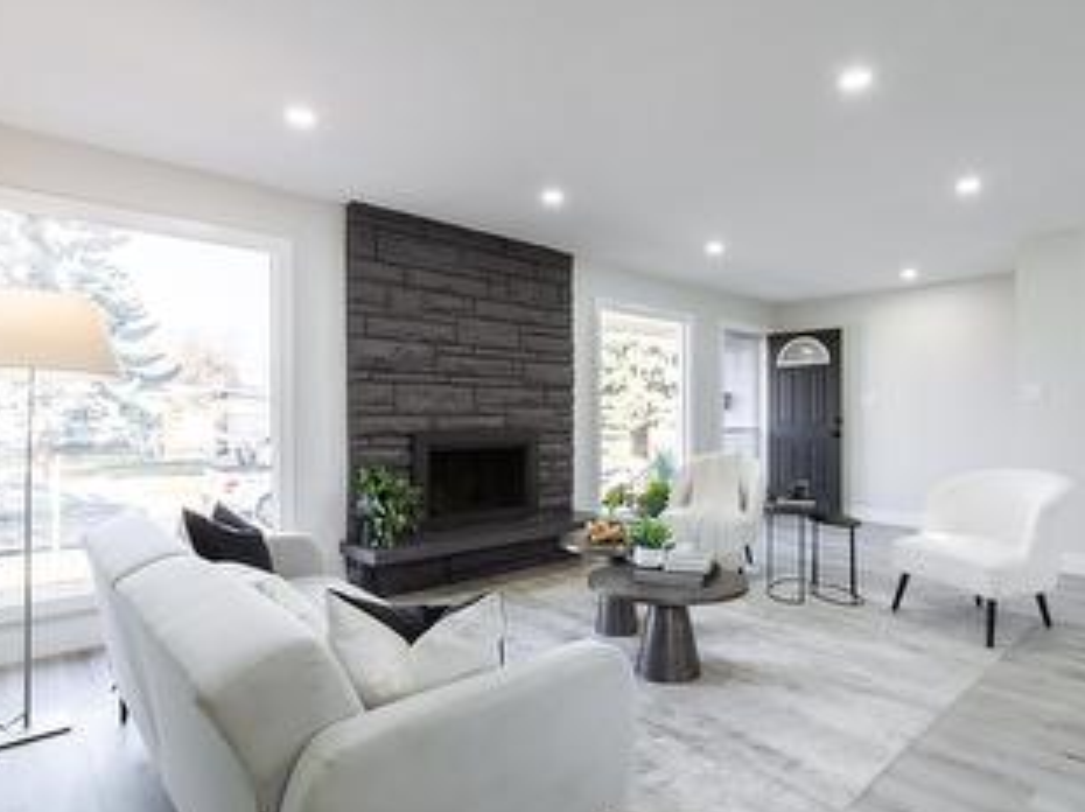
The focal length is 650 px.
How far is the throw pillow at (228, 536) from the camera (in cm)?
246.7
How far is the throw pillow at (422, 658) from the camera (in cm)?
136.1
